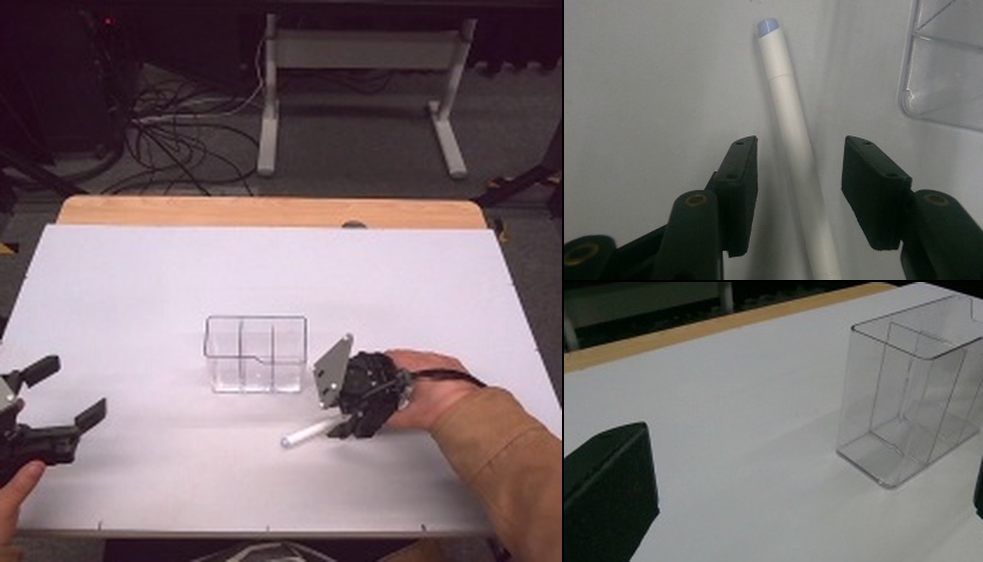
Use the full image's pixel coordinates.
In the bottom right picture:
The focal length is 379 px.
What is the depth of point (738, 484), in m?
0.276
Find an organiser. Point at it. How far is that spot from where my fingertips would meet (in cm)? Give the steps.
Where the fingertips would meet: pixel (823, 464), depth ≈ 11.2 cm
Organiser: pixel (921, 387), depth ≈ 22.2 cm
Ahead = object depth - fingertip depth = 22.2 - 11.2 = 11.0 cm
Right of the fingertips ≈ 6.7 cm
Down from the fingertips ≈ -4.4 cm
Total distance = √(ahead² + right² + down²) = √(11.0² + 6.7² + (-4.4)²) = 13.6 cm
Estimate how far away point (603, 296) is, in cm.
156.8
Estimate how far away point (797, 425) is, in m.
0.337
